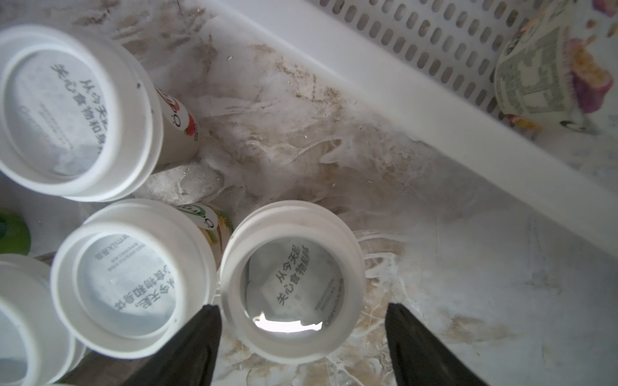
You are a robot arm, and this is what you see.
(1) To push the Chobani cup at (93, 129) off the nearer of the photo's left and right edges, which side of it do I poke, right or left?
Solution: Right.
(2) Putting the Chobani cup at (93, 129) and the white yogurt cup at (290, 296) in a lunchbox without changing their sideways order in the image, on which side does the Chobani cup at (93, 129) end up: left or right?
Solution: Left.
